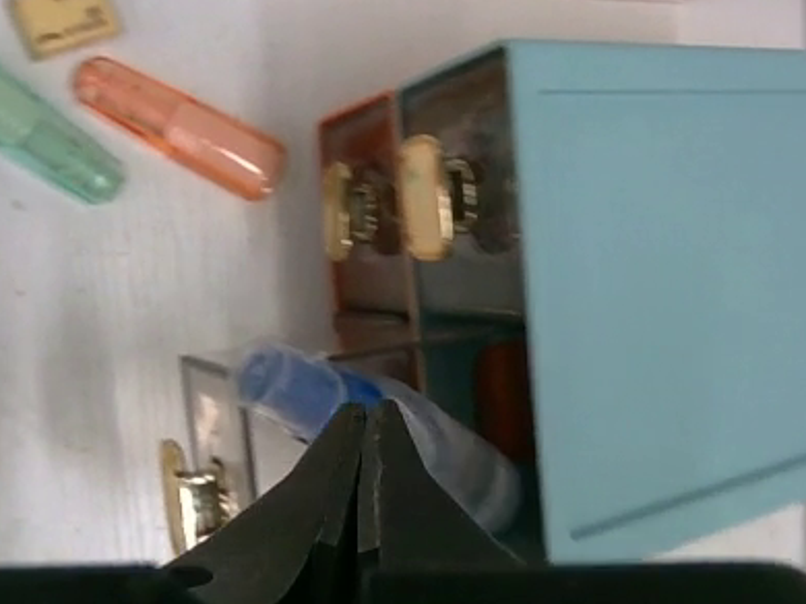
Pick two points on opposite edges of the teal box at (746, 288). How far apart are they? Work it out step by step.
Actual span: about 15.9 cm
Endpoints: (734, 51), (759, 515)
Span in the image = sqrt((759 - 734)^2 + (515 - 51)^2) = 465 px
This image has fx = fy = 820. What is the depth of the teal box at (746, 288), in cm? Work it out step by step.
Distance = focal length * actual span / span in the image = 820 * 15.9 / 465 = 28.0 cm
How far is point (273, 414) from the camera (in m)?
0.20
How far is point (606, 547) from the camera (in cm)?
25.3
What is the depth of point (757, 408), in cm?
28.5
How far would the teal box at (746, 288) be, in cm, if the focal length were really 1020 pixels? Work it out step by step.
Distance = focal length * actual span / span in the image = 1020 * 15.9 / 465 = 34.9 cm
